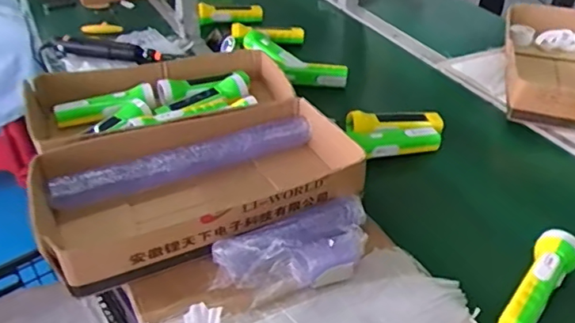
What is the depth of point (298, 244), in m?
0.670
